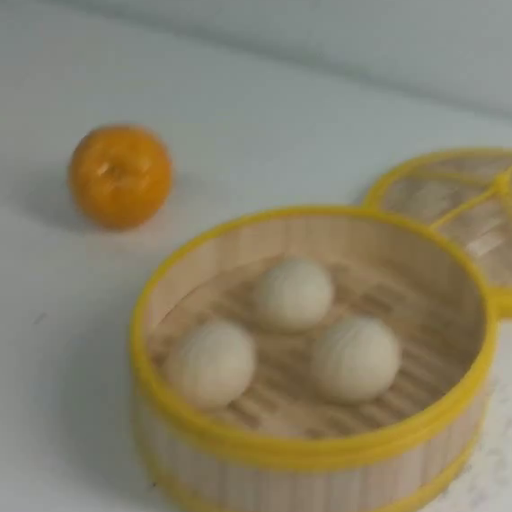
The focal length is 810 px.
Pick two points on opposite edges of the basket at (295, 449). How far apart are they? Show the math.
Actual span ≈ 19.7 cm
Edge pixels: (131, 366), (490, 366)
Span in pixels = 490 - 131 = 359 px
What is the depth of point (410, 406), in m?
0.47
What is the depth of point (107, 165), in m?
0.61
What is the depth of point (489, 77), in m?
0.84
